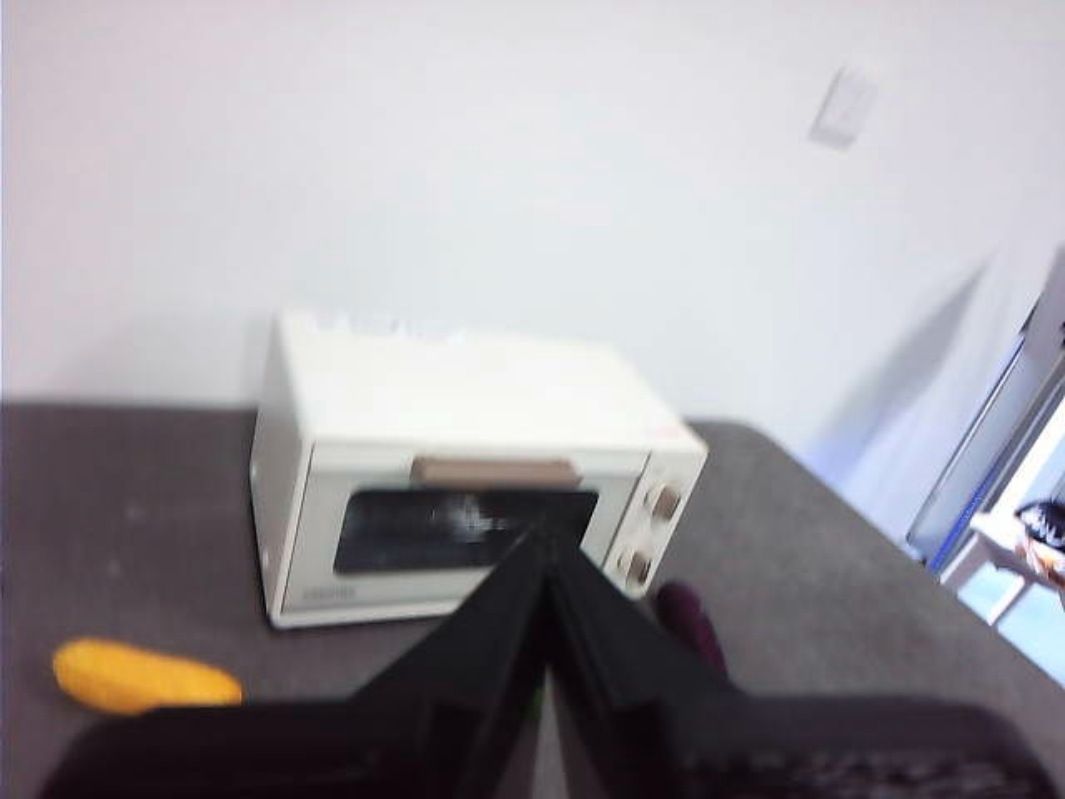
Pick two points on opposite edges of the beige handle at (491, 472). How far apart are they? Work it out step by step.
Actual size ≈ 13.6 cm
Edge pixels: (411, 471), (578, 475)
Size in pixels = sqrt((578 - 411)^2 + (475 - 471)^2) = 167 px
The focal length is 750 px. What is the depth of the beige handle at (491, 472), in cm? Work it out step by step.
Depth = focal length * actual size / size in pixels = 750 * 13.6 / 167 = 61.1 cm
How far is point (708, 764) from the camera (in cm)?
5.2
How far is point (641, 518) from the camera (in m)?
0.695
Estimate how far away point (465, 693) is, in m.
0.079
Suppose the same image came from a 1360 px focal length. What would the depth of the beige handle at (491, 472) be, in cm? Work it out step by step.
Depth = focal length * actual size / size in pixels = 1360 * 13.6 / 167 = 110.8 cm
